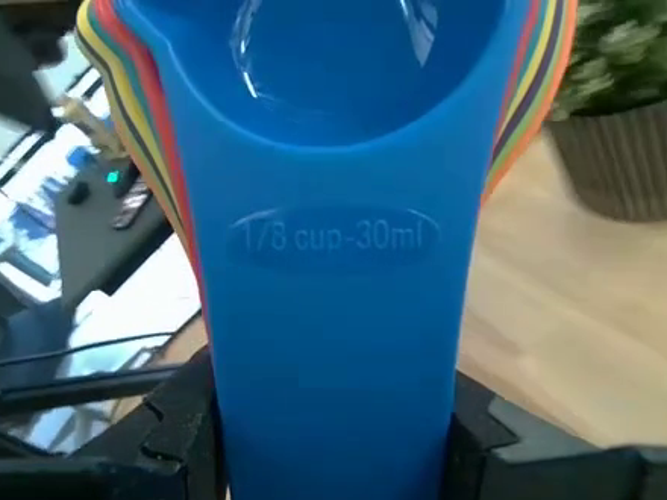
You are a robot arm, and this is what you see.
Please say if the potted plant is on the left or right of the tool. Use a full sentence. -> Relative to my fingers, the potted plant is on my right.
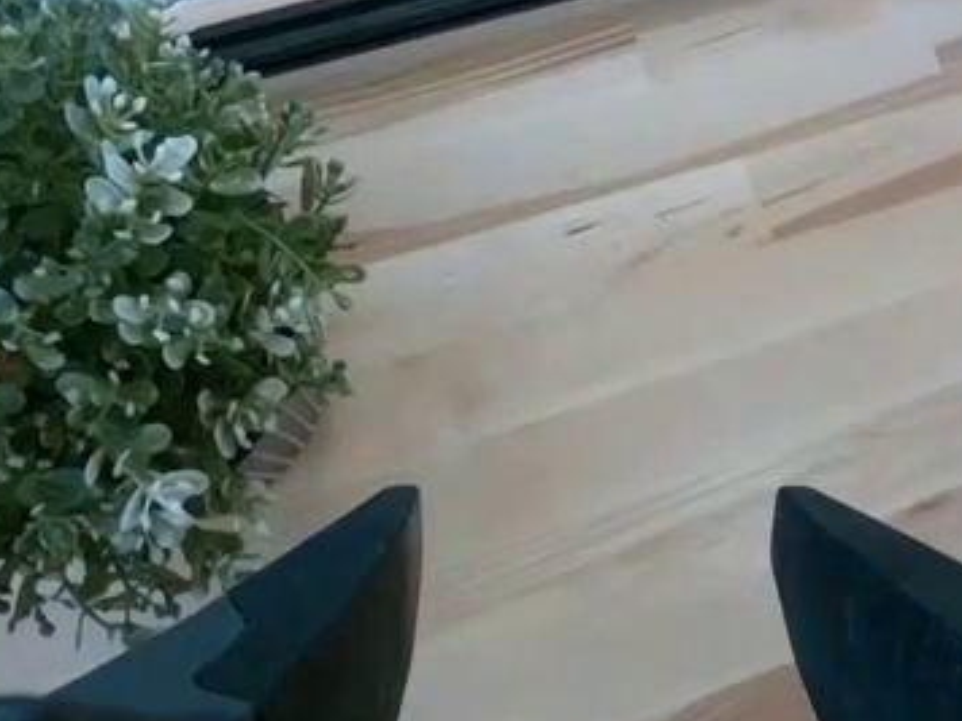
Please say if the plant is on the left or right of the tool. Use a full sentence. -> Relative to my fingers, the plant is on my left.
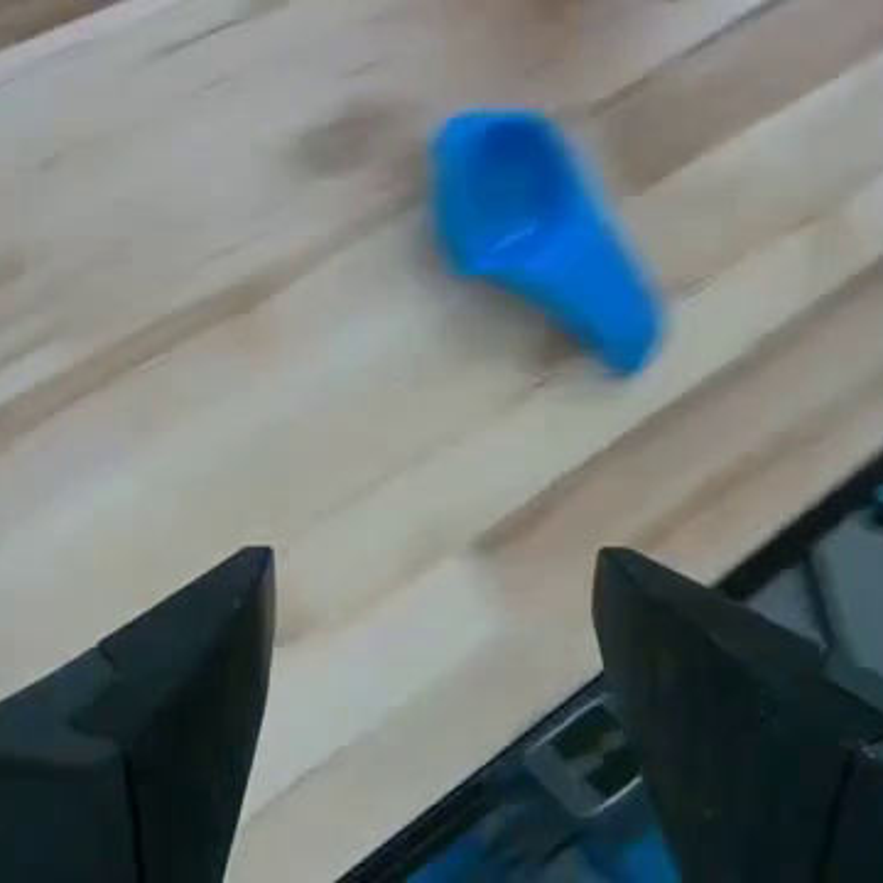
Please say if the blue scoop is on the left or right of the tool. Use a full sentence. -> Relative to my fingers, the blue scoop is on my right.
